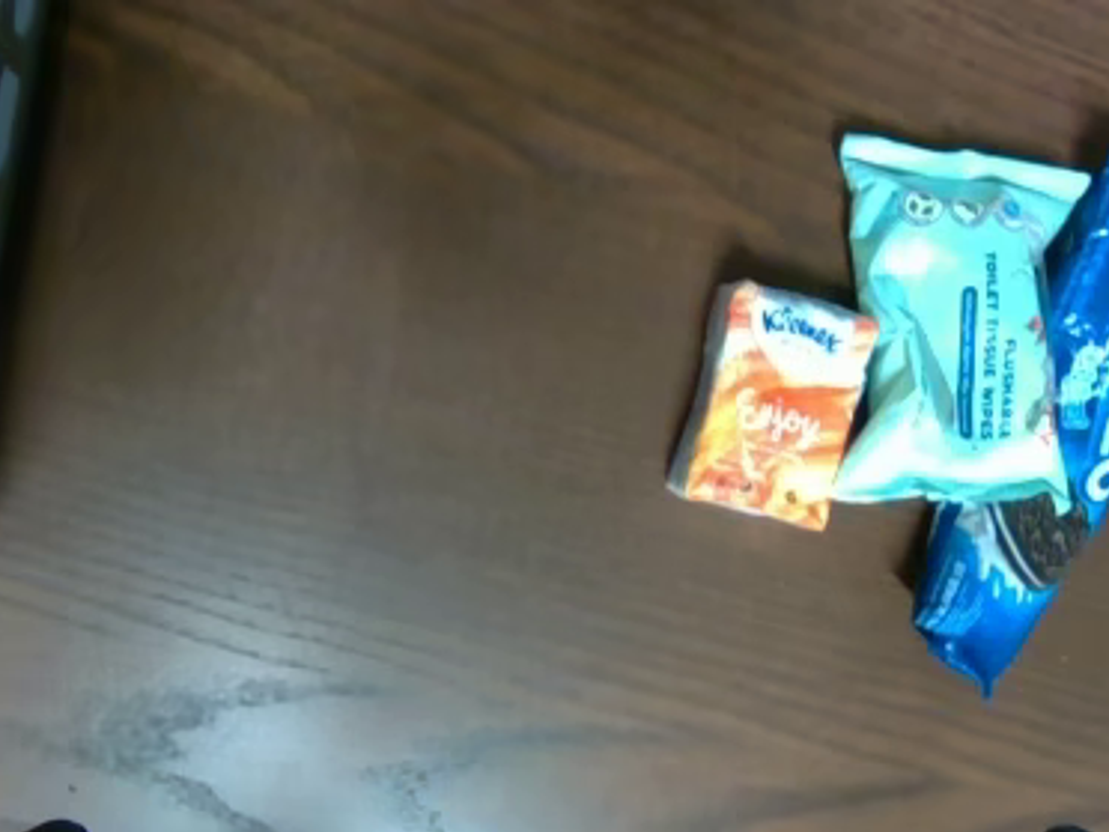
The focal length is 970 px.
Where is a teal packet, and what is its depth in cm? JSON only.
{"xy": [958, 213], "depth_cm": 31.0}
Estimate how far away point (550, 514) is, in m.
0.336
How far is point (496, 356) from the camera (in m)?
0.327
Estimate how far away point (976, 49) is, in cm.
33.9
